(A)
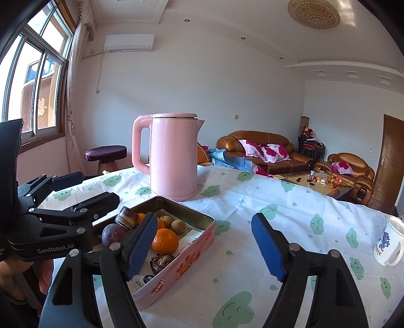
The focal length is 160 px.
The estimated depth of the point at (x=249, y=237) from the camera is 28.3 cm.
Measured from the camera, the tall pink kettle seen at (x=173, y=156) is 37.8 cm away.
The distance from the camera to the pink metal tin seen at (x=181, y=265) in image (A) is 18.8 cm.
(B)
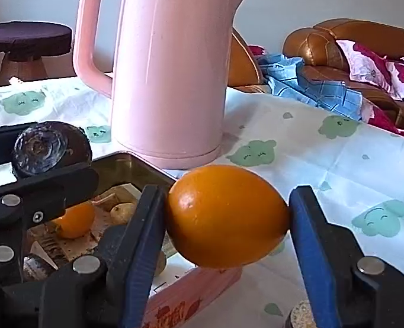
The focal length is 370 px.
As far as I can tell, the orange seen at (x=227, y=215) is 10.9 cm from the camera.
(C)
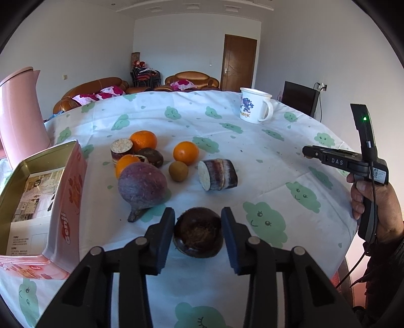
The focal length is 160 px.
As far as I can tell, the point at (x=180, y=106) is 42.6 cm from the camera.
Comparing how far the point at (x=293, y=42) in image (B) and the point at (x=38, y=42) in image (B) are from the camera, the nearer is the point at (x=38, y=42) in image (B).
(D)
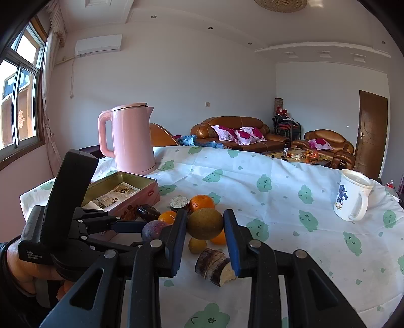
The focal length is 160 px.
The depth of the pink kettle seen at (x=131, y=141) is 42.9 cm.
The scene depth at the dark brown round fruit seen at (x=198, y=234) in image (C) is 10.5 cm.
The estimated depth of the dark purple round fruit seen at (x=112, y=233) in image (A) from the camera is 19.8 cm.
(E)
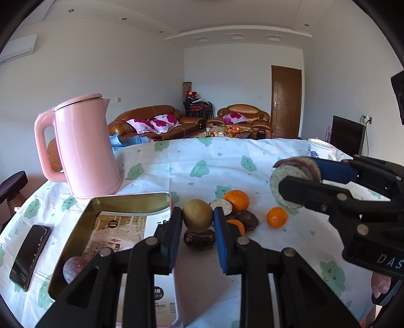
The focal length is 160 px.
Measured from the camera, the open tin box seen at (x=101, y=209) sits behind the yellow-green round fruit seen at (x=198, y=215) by 13.2 cm.
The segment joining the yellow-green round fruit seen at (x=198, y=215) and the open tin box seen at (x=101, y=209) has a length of 22.6 cm.
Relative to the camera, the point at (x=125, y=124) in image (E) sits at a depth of 224.4 cm.
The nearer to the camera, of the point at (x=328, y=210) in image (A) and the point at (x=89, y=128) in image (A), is the point at (x=328, y=210) in image (A).
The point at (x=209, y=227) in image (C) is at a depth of 10.8 cm.
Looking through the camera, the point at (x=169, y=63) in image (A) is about 202.7 cm away.
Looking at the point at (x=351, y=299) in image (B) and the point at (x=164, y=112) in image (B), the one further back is the point at (x=164, y=112) in image (B).
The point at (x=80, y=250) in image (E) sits 15.8 cm from the camera.
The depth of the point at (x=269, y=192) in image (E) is 31.1 cm.
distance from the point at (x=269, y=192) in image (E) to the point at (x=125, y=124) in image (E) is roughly 249.0 cm
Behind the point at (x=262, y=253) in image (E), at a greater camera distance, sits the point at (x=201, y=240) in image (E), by 11.2 cm.
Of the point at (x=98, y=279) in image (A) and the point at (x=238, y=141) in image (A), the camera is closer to the point at (x=98, y=279) in image (A).
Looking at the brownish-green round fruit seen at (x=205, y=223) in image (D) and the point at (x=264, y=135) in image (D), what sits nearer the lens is the brownish-green round fruit seen at (x=205, y=223) in image (D).
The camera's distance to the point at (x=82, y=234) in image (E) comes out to 17.4 cm.
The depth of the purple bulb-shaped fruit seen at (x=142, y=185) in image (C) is 13.4 cm.
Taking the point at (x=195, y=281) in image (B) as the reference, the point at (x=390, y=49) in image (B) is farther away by 236.9 cm.
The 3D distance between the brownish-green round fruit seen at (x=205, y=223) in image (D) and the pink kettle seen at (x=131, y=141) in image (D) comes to 41.0 cm.
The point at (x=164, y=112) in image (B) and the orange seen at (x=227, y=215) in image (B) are 29.1 cm apart.
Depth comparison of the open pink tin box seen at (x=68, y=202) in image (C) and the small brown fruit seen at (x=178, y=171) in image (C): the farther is the small brown fruit.
